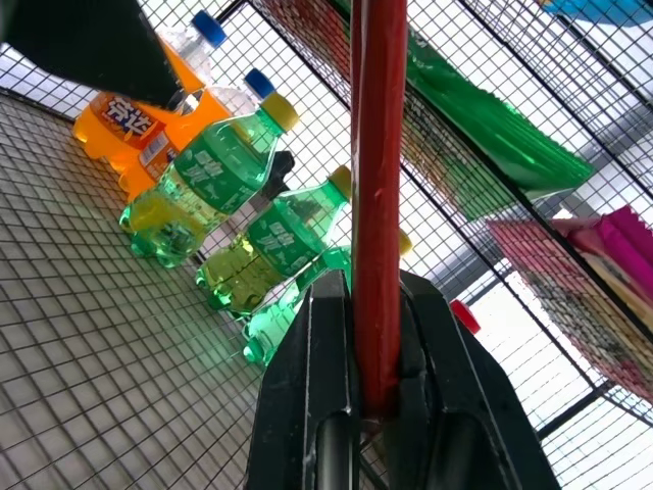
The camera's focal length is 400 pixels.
camera depth of pixel column 398, row 408: 0.06 m
distance from camera to pixel column 362, row 242: 0.06 m
pixel column 56, row 129 camera range: 0.34 m
measured distance pixel column 387, row 334 to pixel column 365, row 103: 0.04 m
